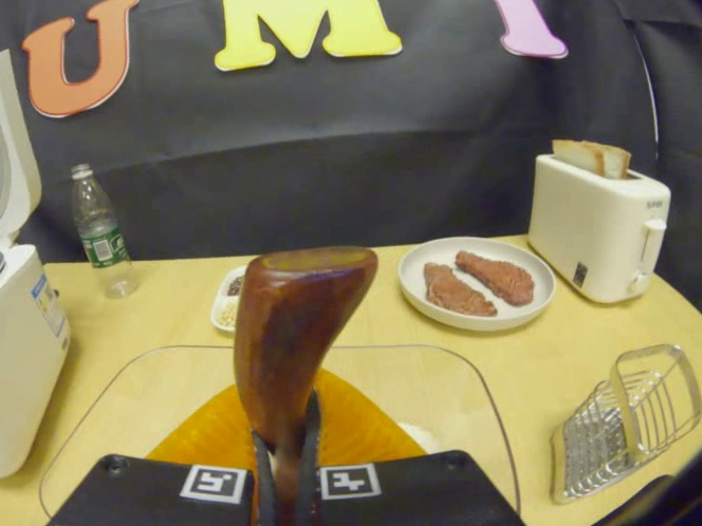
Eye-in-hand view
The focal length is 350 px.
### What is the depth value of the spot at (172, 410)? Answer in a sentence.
That's 24.3 cm.

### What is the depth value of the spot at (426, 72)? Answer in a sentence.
That's 53.1 cm.

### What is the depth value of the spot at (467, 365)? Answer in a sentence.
That's 30.8 cm.

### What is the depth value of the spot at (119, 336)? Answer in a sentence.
That's 33.9 cm.

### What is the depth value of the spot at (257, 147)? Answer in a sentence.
That's 55.5 cm.

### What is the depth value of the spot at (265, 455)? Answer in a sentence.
That's 8.4 cm.

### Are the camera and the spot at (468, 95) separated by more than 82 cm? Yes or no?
no

